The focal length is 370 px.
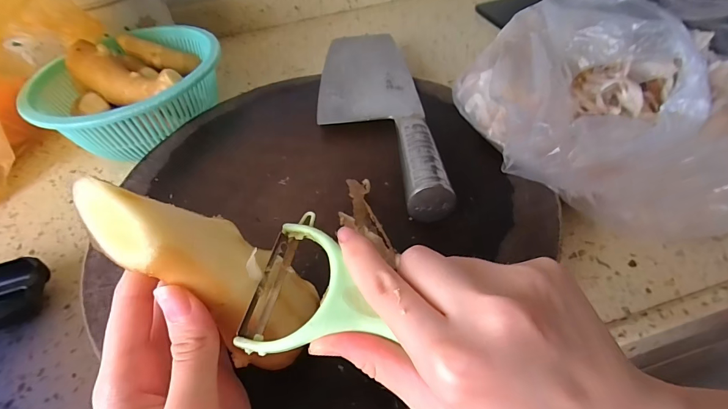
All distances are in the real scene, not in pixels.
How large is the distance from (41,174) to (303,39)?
0.37 metres

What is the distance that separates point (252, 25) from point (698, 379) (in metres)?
1.46

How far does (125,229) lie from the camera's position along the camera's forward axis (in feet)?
0.43

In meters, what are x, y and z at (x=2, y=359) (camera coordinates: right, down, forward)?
(-0.254, 0.109, 0.257)

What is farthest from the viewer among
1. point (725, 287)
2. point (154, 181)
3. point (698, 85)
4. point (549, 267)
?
point (154, 181)

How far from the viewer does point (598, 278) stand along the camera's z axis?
10.15 inches

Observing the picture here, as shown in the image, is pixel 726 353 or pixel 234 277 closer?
pixel 234 277

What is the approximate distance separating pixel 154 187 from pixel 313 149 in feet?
0.43

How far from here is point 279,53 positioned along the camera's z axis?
0.53m

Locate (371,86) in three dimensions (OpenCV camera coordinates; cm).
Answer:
(0.7, -11.8, 36.6)

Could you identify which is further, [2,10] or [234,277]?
[2,10]

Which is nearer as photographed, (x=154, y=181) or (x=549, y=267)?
(x=549, y=267)

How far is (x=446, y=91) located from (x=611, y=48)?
0.14 meters

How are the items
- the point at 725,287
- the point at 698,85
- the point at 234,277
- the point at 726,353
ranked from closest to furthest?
1. the point at 234,277
2. the point at 698,85
3. the point at 725,287
4. the point at 726,353

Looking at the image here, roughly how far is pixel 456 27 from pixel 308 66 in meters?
0.23

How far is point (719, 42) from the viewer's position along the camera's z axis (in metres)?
0.30

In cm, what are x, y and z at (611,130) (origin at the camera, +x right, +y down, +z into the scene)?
(15.0, -4.5, 22.2)

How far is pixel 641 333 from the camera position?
0.742ft

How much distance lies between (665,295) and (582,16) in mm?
204

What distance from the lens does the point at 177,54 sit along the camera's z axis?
415 millimetres

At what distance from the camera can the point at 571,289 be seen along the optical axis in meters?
0.13

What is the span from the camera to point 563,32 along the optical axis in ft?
0.89

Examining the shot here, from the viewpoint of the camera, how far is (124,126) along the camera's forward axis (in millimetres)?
330
